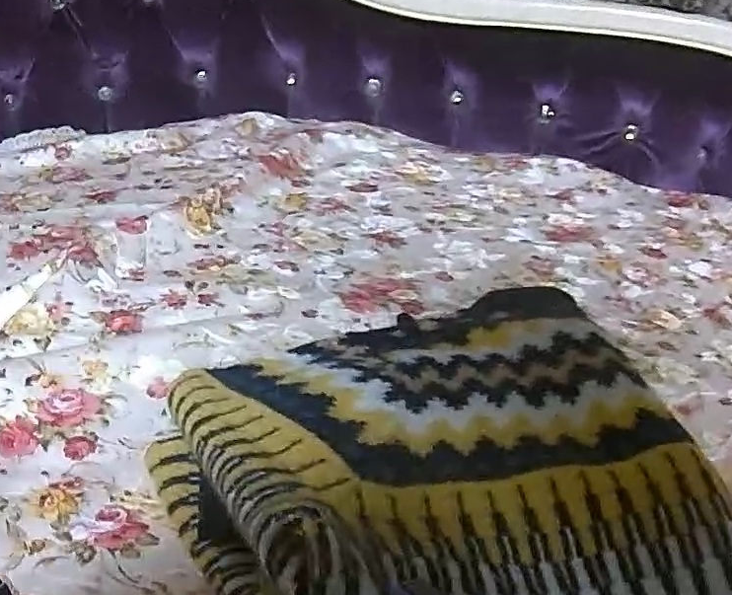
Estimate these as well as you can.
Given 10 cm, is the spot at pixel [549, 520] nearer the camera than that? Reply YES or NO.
NO
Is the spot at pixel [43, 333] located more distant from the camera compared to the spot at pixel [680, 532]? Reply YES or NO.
YES
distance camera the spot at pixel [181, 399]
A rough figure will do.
28 cm
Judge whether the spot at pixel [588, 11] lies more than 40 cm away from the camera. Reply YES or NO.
YES
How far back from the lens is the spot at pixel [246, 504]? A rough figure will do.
22 cm
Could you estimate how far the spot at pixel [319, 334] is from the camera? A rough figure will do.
40 cm
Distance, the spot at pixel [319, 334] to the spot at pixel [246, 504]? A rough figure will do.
19 cm
